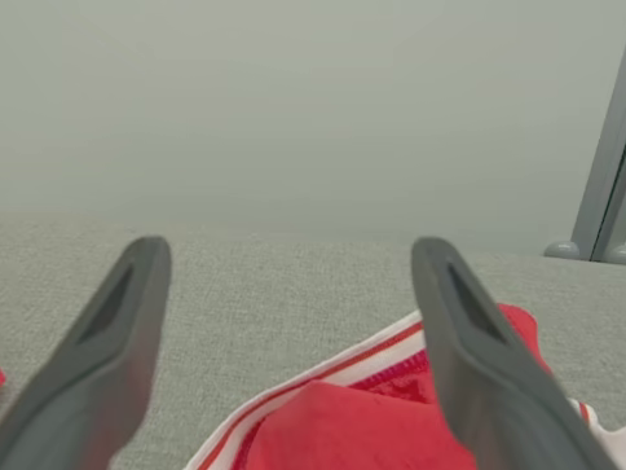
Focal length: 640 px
Please determine whether the spot at <320, 211> is closer to the camera than the spot at <131, 360>.
Answer:
no
Please determine whether the spot at <452, 108> is closer to the camera than the spot at <527, 390>.
Answer:
no
how far away is the spot at <423, 117> from the camera in this shot
Reply in plain English.
Answer:
About 67.6 centimetres.
How much distance separates the camera from the spot at <260, 61>? Reply in plain English.
Answer:
Roughly 66.5 centimetres from the viewpoint.
Where along the depth axis is the spot at <45, 152>, counting from the camera? Reply in plain English.
Answer:
Somewhere near 73.9 centimetres.
